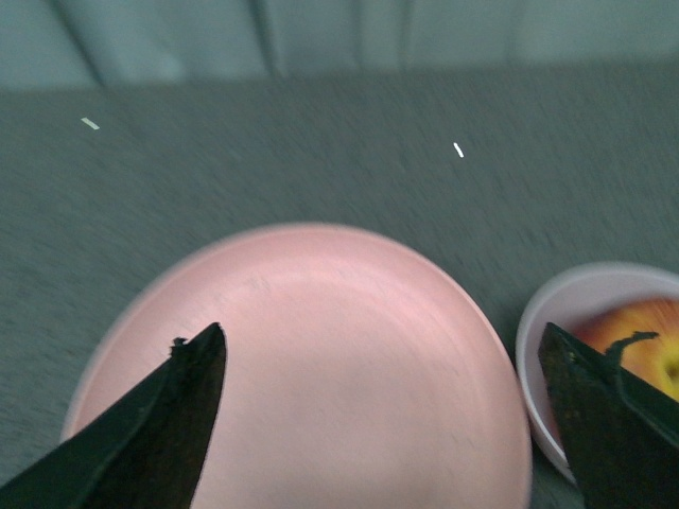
Operator: Camera distance of the point at (355,369)? (Unit: inches)
Robot: 9.6 inches from the camera.
Operator: What is the Euclidean distance between the point at (122,133) and the point at (145,135)? (Unit: inches)
Robot: About 1.0 inches.
Operator: Distance from the point at (385,191) to the point at (578,71)? (Unit: inches)
Robot: Approximately 10.1 inches.
